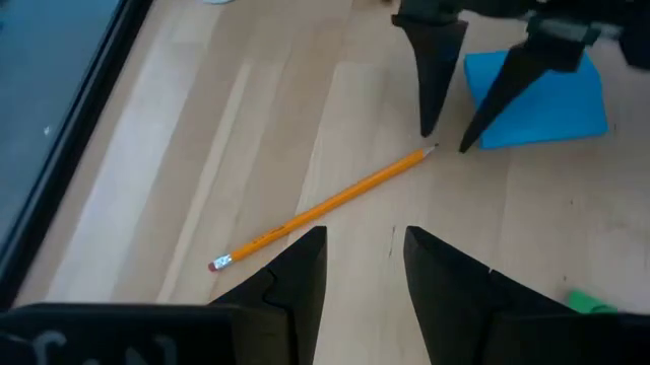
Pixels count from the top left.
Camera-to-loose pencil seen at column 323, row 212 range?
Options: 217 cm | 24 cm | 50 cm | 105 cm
24 cm
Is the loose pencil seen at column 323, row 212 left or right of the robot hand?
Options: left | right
left
